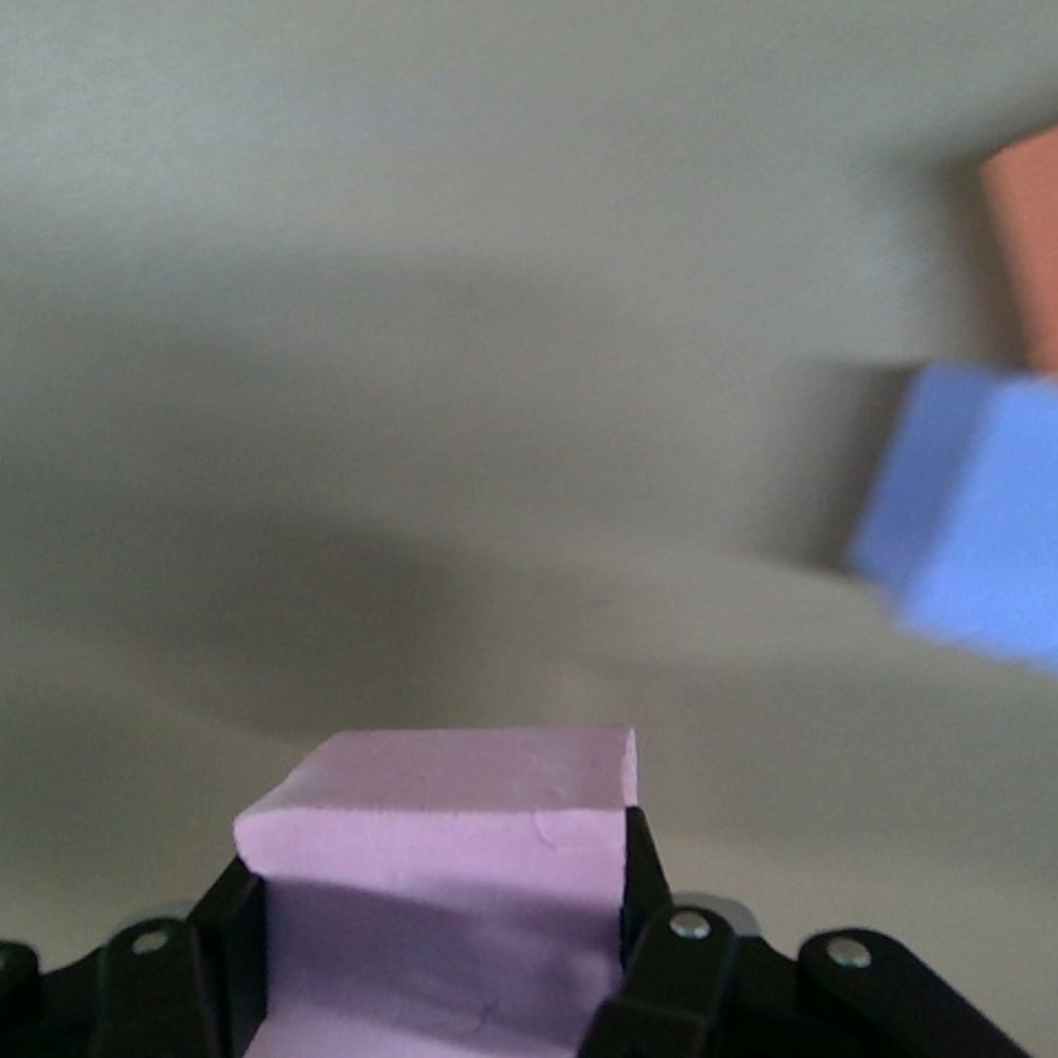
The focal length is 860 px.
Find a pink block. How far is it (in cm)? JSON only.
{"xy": [444, 869], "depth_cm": 12.4}
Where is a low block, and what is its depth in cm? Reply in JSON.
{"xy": [1037, 527], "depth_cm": 19.3}
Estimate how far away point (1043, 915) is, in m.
0.28
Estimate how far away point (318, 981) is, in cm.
12.7
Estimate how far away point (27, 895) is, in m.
0.35
